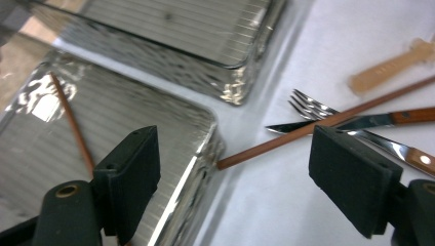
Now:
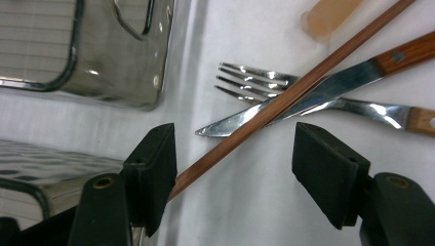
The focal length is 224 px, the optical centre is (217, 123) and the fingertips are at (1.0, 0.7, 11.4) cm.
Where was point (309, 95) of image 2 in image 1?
[343, 125]
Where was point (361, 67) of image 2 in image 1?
[381, 115]
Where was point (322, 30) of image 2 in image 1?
[361, 88]
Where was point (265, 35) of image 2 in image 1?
[323, 82]
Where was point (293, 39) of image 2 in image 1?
[341, 89]
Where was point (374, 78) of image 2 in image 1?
[389, 123]
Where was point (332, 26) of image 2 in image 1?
[367, 87]
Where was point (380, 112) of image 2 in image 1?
[389, 145]
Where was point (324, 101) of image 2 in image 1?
[353, 130]
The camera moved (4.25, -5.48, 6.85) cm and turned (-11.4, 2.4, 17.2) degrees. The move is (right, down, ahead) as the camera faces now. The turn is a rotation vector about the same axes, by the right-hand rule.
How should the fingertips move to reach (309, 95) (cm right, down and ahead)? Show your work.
Match in image 1: (343, 125)
Lens distortion: small
With the camera's turn undone = (343, 125) rotated by (11.4, -2.4, -17.2) degrees = (323, 44)
Shift in y = 44 − 95 = -51 px
Pixels from centre = 44 − 123 = -79 px
Depth = (focal length × move down − pixels from centre × move ahead) ÷ shift = (224 × (-5.48) − (-79) × 6.85) ÷ (-51) = (-1227.52 − (-541.15)) ÷ (-51) = -686.37 ÷ (-51) = 13.5 cm
Right of the camera = (x − centre x) × depth ÷ focal length = (309 − 217) × 13.5 ÷ 224 = 5.5 cm
Down from the camera = (y − centre y) × depth ÷ focal length = (95 − 123) × 13.5 ÷ 224 = -1.7 cm
Offset = (right, down, depth) − fingertips = (5.5, -1.7, 13.5) − (1.0, 0.7, 11.4) = (4.5, -2.4, 2.1) cm
Between the fingers? no
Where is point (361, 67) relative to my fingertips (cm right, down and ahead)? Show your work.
Match in image 1: (381, 115)
Lens distortion: small
With the camera's turn undone = (381, 115) rotated by (11.4, -2.4, -17.2) degrees = (358, 23)
Shift in y = 23 − 67 = -44 px
Pixels from centre = 23 − 123 = -100 px
Depth = (focal length × move down − pixels from centre × move ahead) ÷ shift = (224 × (-5.48) − (-100) × 6.85) ÷ (-44) = (-1227.52 − (-685)) ÷ (-44) = -542.52 ÷ (-44) = 12.3 cm
Right of the camera ≈ 8.0 cm
Down from the camera ≈ -3.2 cm
Offset = (right, down, depth) − fingertips = (8.0, -3.2, 12.3) − (1.0, 0.7, 11.4) = (7.0, -3.9, 0.9) cm
Between the fingers? no
